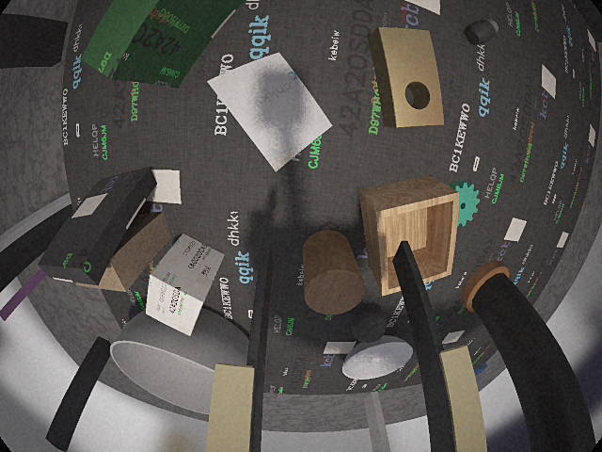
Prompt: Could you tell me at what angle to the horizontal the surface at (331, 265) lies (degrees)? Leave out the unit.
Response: 90

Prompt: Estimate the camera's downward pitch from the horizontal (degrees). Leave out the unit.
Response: 64

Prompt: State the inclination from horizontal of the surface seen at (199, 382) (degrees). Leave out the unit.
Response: 73

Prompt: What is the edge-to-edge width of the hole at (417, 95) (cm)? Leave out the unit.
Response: 2.3

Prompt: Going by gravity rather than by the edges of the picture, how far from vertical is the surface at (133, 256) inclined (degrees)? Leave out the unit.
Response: 0

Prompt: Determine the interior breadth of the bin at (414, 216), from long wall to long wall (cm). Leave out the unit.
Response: 6.3

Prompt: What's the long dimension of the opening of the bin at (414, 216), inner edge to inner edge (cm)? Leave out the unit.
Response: 7.4

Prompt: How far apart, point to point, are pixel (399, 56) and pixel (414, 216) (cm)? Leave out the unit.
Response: 14.9

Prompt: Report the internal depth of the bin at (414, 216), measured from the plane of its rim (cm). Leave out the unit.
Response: 4.7

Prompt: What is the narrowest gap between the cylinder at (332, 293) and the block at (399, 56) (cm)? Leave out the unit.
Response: 10.9

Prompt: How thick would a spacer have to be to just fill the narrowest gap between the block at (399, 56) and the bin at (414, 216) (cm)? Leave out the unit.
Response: 5.1

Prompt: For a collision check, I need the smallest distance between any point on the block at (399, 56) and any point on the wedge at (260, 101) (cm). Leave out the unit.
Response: 4.6

